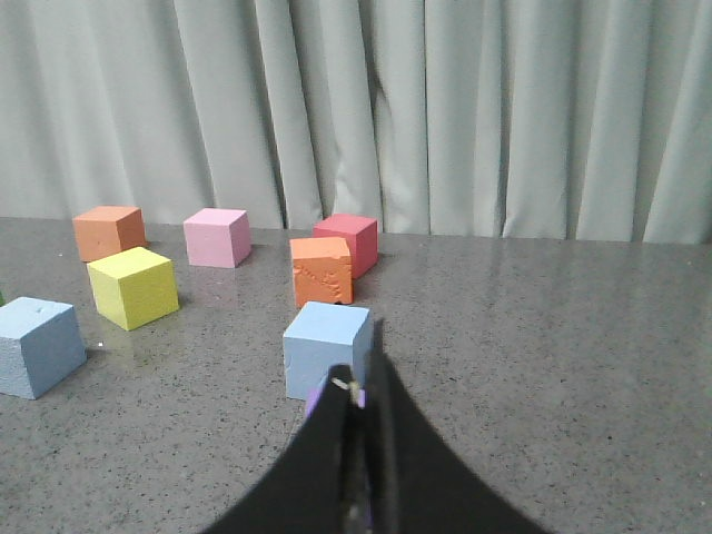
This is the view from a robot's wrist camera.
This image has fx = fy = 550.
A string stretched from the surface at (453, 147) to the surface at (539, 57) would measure 15.2 centimetres.
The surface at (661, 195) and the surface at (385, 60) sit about 41.1 centimetres from each other.
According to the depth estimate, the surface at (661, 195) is 74.1 centimetres from the camera.
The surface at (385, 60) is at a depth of 73.5 centimetres.
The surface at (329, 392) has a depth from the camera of 9.8 centimetres.
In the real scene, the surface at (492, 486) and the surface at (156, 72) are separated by 69.9 centimetres, point to point.
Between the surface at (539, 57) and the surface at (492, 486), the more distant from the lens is the surface at (539, 57).
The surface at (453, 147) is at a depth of 75.9 centimetres.
